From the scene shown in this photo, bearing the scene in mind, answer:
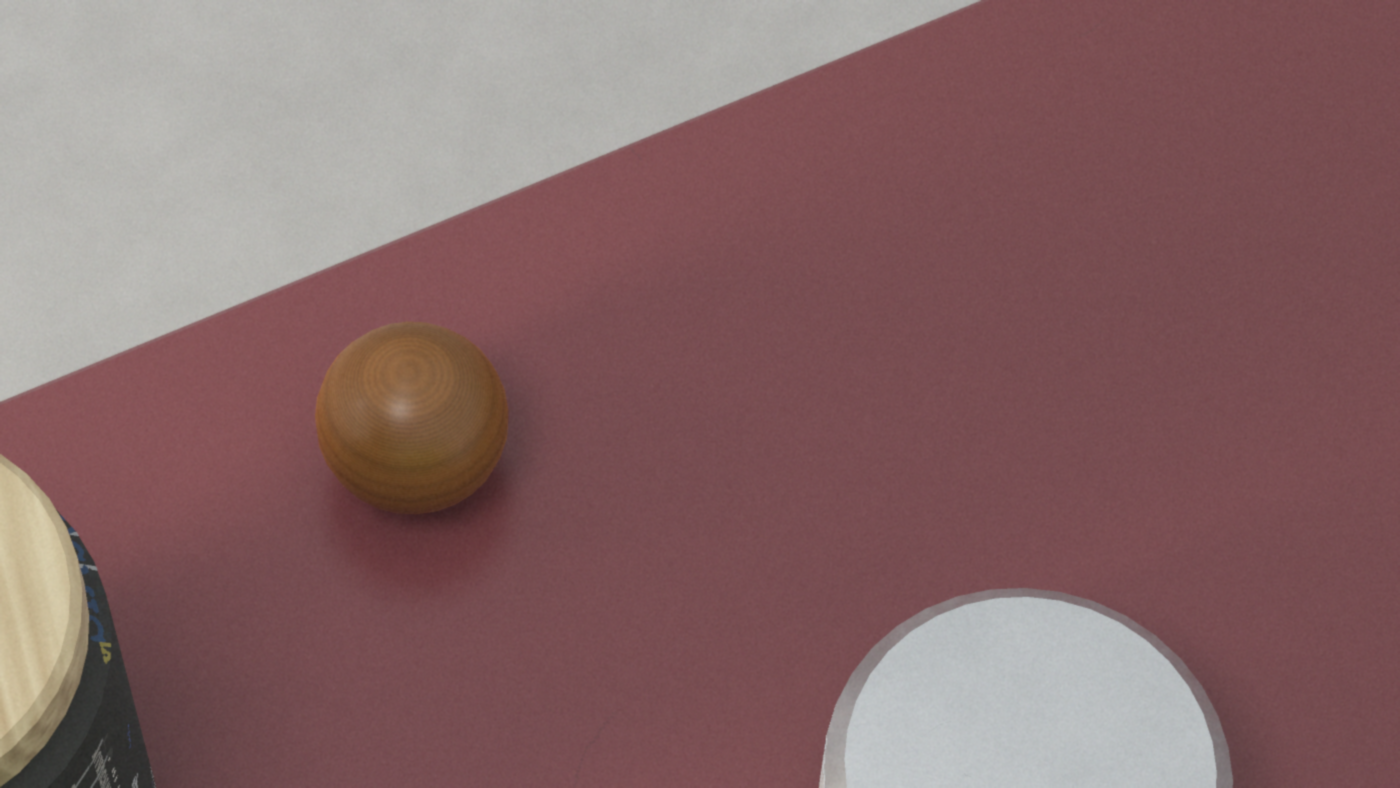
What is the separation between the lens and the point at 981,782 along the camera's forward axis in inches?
30.42

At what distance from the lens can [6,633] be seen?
689 mm

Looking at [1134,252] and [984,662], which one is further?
[1134,252]

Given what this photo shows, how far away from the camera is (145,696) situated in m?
0.814

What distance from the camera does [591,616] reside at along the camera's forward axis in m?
0.827

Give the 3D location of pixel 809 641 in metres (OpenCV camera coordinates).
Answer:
(0.024, 0.054, 0.825)

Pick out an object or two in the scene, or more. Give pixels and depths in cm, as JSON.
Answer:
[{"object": "ball", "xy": [411, 418], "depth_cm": 80.3}]

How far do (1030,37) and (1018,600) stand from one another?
0.558 feet

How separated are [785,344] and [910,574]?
0.210ft

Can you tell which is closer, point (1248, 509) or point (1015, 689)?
point (1015, 689)

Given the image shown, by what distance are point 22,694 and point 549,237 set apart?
0.228 m

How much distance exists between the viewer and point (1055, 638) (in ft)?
2.588

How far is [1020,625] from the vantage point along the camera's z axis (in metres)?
0.790

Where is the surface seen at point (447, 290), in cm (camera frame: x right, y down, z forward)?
(-5.8, -2.4, 86.5)

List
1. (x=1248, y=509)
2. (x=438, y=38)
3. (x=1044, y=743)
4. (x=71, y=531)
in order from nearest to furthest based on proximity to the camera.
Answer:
(x=71, y=531), (x=1044, y=743), (x=1248, y=509), (x=438, y=38)

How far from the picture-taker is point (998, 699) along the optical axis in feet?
2.565

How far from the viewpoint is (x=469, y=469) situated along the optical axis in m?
0.812

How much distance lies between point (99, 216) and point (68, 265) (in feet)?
0.093
